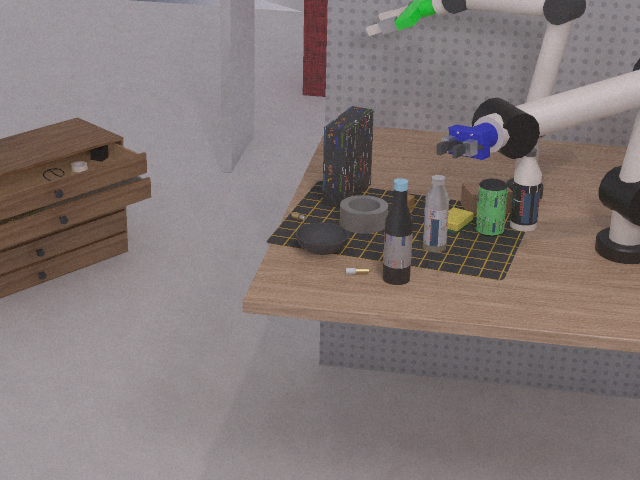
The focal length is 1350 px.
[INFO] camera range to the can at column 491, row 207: 3.12 m
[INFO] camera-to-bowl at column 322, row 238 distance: 3.10 m
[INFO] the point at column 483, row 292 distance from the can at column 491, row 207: 0.29 m
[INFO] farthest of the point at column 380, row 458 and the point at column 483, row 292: The point at column 380, row 458
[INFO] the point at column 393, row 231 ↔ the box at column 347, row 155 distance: 0.41 m
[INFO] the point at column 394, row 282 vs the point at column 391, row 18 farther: The point at column 391, row 18
